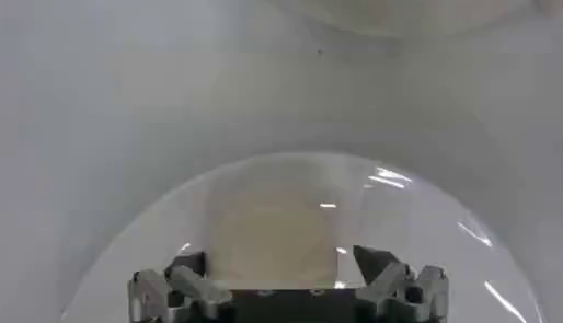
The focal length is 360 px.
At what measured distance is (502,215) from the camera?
241 mm

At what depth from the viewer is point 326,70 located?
0.239 metres

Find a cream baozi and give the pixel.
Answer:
(274, 233)

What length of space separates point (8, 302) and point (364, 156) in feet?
0.815

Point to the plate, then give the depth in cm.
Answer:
[459,292], 22.9 cm

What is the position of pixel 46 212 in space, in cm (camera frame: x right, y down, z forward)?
(-15.1, 3.3, 22.1)

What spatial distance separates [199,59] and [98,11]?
7.5cm

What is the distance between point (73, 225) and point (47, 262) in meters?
0.029

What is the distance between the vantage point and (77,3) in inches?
9.05

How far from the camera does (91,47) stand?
22.9cm

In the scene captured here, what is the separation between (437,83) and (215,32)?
15.2 cm

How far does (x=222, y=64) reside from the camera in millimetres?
234

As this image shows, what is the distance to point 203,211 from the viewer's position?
0.214m

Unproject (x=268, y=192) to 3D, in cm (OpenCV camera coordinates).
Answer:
(-0.8, 1.8, 21.4)

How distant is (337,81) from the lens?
239mm

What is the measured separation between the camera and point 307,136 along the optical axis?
0.235 meters
